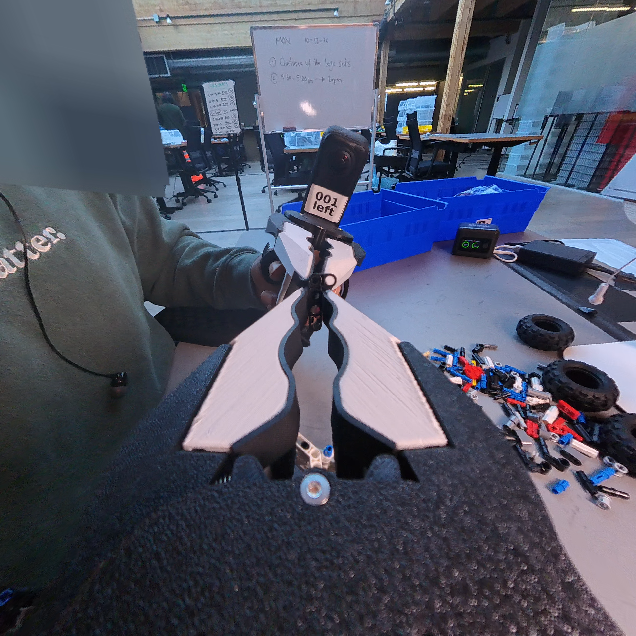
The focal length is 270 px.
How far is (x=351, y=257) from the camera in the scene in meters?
0.208

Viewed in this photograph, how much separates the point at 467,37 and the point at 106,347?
6.123 m

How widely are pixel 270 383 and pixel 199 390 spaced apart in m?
0.020

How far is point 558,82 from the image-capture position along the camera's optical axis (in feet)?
13.336

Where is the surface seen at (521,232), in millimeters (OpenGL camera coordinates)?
(514, 216, -674)

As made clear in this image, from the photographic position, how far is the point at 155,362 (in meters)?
0.308

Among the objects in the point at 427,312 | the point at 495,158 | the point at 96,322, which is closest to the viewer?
the point at 96,322

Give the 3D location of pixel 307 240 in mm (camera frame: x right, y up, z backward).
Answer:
(-8, 62, -213)

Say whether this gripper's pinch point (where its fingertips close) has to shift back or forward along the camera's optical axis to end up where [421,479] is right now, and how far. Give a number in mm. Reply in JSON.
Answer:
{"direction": "back", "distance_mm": 96}

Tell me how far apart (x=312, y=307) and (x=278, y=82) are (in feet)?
8.442

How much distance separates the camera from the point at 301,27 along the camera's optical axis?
6.036 feet

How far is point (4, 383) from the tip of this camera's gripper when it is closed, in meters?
0.201

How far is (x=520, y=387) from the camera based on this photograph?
10.94 inches

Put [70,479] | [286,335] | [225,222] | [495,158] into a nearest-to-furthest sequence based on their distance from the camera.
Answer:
[286,335] < [70,479] < [495,158] < [225,222]

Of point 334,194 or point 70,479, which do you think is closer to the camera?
point 70,479

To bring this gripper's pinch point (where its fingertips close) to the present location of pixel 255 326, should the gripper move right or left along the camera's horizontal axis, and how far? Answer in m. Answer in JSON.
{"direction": "left", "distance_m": 0.025}

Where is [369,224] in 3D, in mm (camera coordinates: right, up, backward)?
(90, 165, -471)

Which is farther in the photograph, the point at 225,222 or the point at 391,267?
the point at 225,222

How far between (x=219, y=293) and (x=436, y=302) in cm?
33.3

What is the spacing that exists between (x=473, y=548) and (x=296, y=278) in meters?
0.137

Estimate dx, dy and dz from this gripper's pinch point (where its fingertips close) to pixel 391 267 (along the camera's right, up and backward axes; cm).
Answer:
(15.0, 8.9, -39.1)

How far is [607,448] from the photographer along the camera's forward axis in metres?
0.223

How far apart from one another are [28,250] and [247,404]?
24.0 centimetres

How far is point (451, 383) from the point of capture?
0.263 feet

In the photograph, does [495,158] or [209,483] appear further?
[495,158]

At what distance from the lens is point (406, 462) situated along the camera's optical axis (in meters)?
0.061

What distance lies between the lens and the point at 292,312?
0.369 ft
